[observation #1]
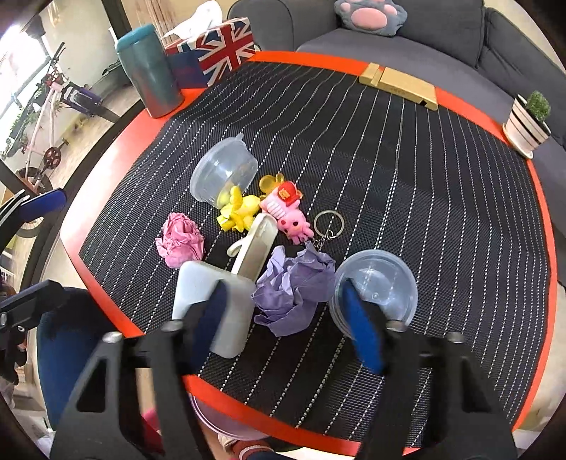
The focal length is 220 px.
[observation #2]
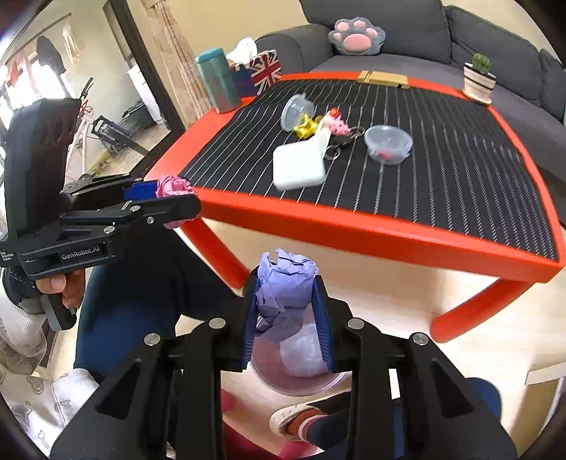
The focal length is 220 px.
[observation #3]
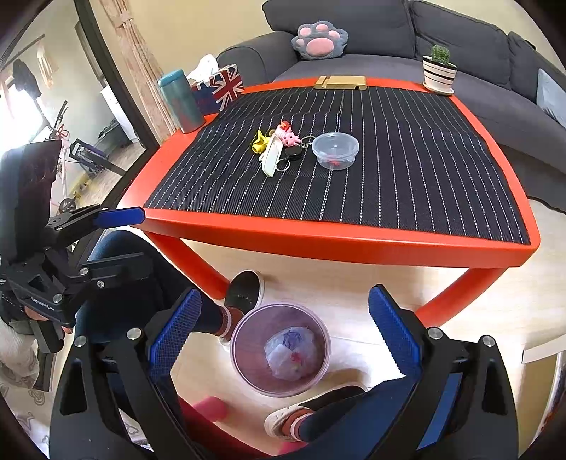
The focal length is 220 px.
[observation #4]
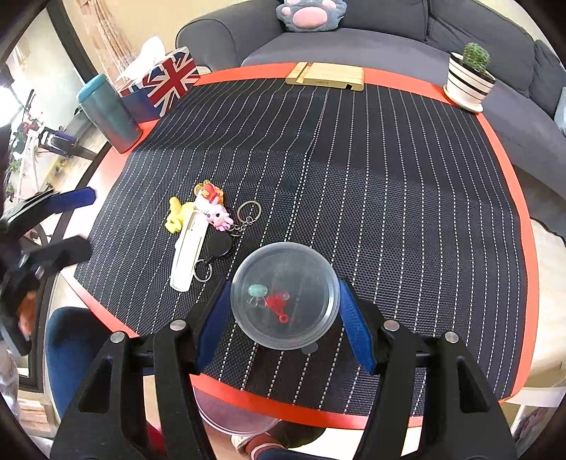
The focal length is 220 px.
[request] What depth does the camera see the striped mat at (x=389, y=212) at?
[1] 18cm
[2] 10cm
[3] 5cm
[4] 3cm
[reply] 1
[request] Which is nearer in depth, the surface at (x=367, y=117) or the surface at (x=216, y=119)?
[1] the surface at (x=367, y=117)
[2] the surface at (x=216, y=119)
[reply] 1
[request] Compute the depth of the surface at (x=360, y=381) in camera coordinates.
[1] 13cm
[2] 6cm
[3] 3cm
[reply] 1
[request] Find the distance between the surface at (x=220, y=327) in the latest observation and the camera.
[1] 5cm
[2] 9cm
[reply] 2
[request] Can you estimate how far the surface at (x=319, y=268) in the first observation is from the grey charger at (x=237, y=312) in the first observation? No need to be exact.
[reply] 6cm.
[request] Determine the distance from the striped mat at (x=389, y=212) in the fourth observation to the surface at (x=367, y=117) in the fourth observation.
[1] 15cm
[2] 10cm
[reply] 1
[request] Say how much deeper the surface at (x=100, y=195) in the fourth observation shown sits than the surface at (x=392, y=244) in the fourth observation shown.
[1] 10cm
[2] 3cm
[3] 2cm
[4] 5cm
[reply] 1
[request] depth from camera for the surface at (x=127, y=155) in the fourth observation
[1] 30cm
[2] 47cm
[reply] 1
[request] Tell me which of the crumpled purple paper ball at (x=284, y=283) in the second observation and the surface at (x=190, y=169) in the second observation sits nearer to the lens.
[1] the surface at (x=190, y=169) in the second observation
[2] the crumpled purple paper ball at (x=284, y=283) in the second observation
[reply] 2
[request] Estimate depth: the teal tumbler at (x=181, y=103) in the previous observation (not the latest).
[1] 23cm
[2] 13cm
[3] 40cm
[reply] 3
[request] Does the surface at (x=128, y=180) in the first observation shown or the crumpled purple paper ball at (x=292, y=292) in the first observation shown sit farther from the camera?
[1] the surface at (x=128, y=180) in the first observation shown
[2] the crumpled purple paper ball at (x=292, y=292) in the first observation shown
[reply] 1
